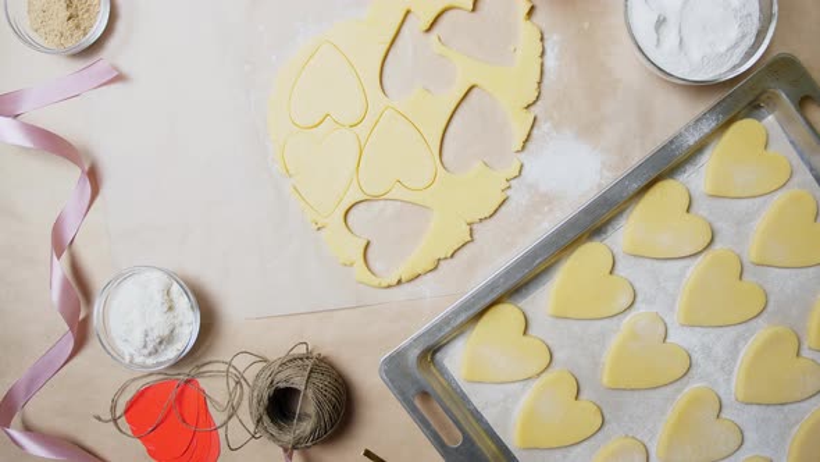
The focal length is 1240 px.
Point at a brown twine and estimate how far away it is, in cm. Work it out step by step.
Location: (260, 398)
Edges: (96, 415), (346, 398)
Apparent size = sqrt((346 - 96)**2 + (415 - 398)**2) = 251 px
Real size ~ 17.1 cm
Distance from the camera = focal length * real size / apparent size = 1240 * 17.1 / 251 = 84.5 cm
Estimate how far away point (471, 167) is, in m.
0.862
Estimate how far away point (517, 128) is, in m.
0.853
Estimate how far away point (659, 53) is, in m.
0.826
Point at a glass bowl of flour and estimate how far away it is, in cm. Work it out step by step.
Location: (146, 317)
Edges: (102, 290), (191, 347)
Apparent size = sqrt((191 - 102)**2 + (347 - 290)**2) = 106 px
Real size ~ 7.5 cm
Distance from the camera = focal length * real size / apparent size = 1240 * 7.5 / 106 = 87.7 cm
